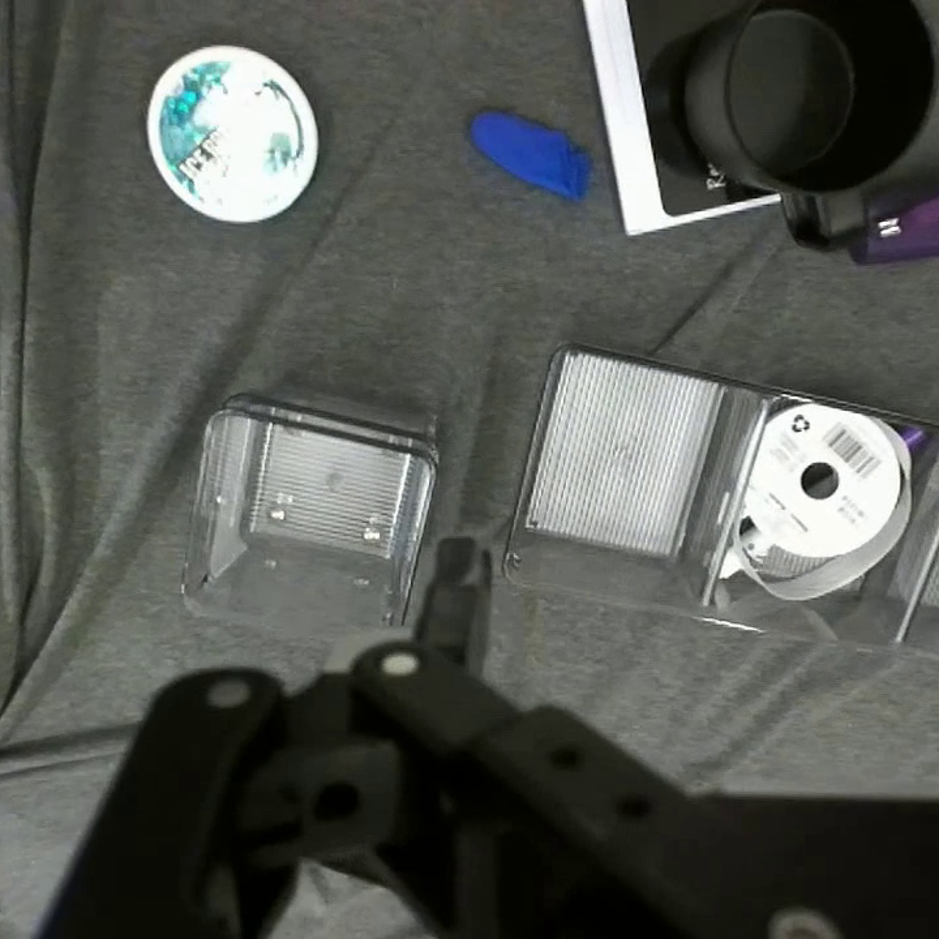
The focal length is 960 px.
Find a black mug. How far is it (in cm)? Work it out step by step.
Pixel: (810, 73)
Edges: (687, 125), (922, 125)
Size in pixels = 922 − 687 = 235 px
Real size ≈ 10.0 cm
Distance = focal length × real size / size in pixels = 960 × 10.0 / 235 = 40.9 cm
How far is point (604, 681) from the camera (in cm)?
58.5
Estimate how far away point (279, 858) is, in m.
0.11
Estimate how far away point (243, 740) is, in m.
0.10
